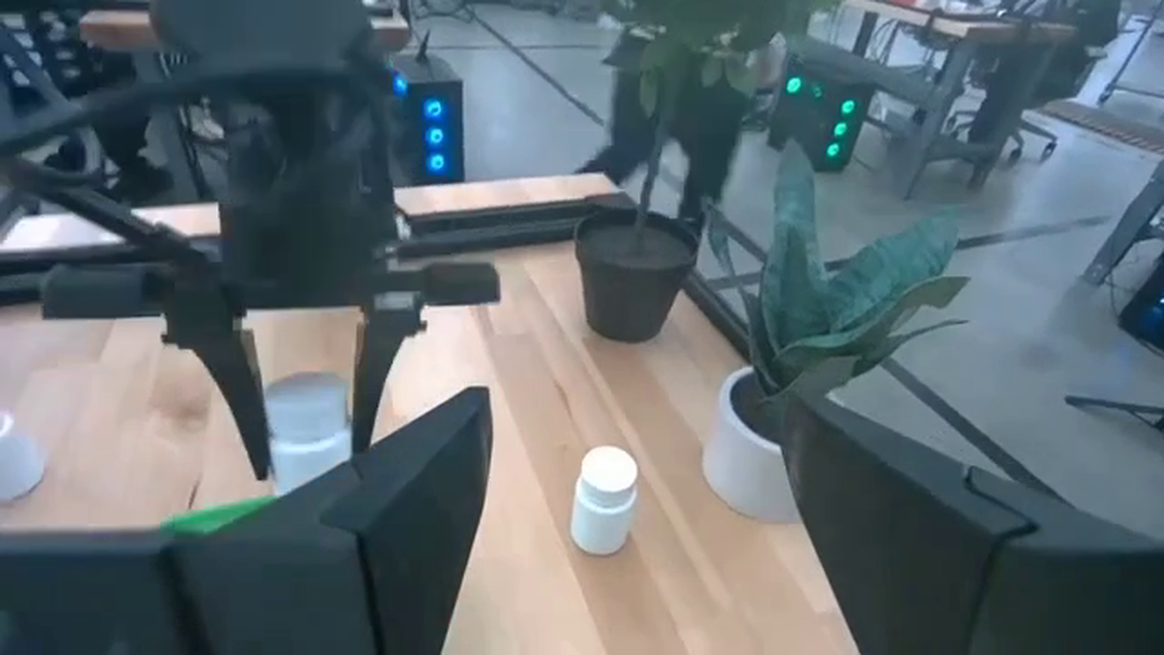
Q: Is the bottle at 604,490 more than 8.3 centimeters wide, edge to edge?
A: No.
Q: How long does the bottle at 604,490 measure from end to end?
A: It comes to about 7.6 centimeters.
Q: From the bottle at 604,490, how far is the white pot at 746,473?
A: approx 11.9 centimeters
